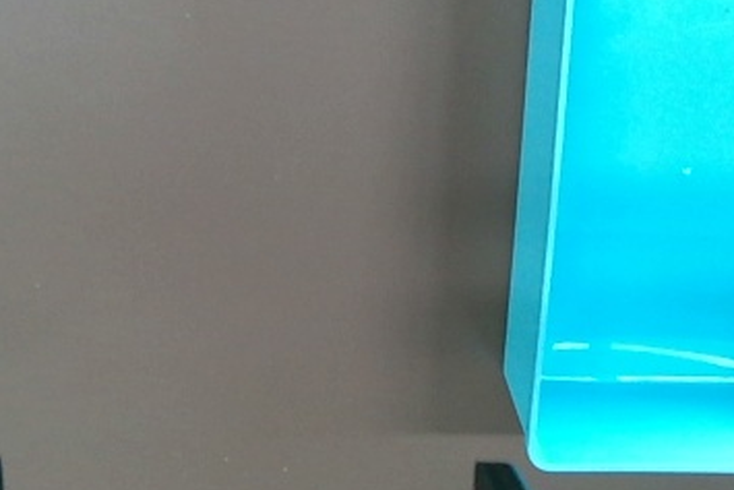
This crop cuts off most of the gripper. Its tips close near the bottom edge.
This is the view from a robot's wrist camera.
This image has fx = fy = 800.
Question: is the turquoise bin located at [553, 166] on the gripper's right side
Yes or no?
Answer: yes

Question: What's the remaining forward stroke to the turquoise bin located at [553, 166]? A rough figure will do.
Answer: 28 centimeters

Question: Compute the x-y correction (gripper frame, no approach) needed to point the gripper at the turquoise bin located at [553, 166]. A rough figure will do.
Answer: 15 centimeters to the right; 4 centimeters up

